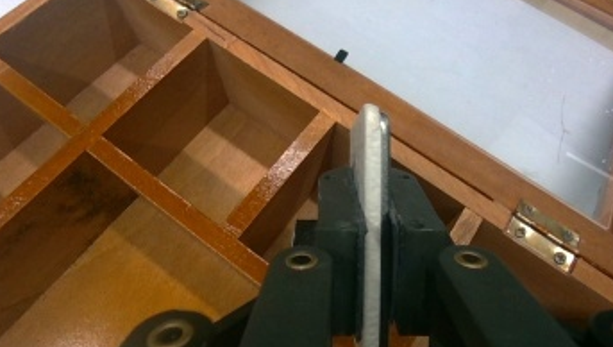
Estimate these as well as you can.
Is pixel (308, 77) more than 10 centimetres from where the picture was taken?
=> Yes.
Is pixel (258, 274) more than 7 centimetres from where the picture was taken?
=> Yes.
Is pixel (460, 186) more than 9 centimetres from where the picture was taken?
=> Yes.
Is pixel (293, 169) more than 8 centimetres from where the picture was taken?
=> Yes.
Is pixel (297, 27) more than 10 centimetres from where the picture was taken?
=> Yes.
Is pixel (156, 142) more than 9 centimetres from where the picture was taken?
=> Yes.
